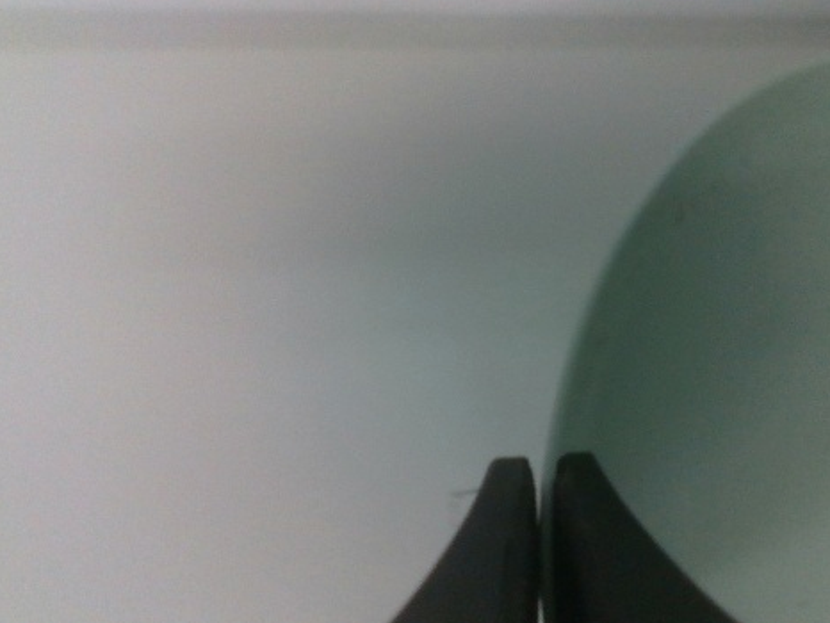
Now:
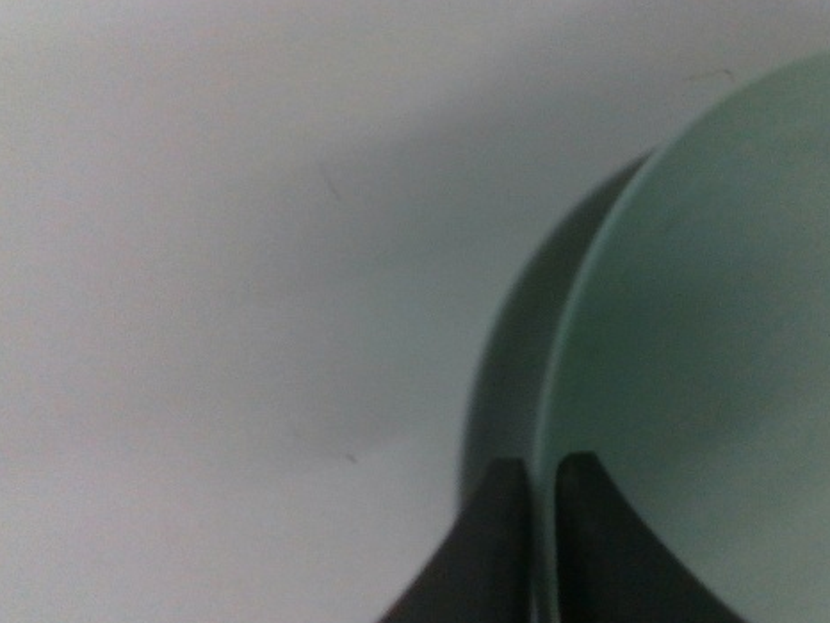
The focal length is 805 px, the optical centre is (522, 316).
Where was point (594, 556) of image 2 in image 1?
on the gripper
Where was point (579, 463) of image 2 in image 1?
on the gripper
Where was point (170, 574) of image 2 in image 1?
out of view
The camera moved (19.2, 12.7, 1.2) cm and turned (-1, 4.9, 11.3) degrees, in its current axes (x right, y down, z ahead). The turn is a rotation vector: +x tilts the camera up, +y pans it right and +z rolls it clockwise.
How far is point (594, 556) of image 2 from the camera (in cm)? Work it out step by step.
Match in image 1: it moves with the camera, so can't triangulate
Depth ≈ 8.9 cm
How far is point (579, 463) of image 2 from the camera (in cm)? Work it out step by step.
Match in image 1: it moves with the camera, so can't triangulate
Depth ≈ 11.5 cm
